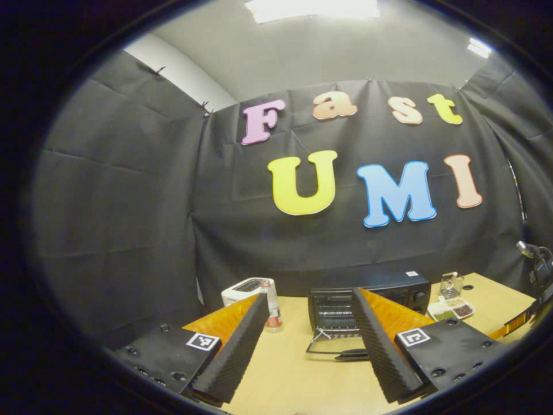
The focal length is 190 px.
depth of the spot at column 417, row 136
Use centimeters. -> 70.6 centimeters.
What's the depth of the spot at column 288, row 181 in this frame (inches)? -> 35.9 inches.
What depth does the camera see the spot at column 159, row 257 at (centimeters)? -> 75.0 centimeters.
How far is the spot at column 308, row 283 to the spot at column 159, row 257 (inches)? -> 29.6 inches.
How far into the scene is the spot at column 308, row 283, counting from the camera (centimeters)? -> 81.8 centimeters.
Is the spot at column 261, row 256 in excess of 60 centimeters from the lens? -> Yes.
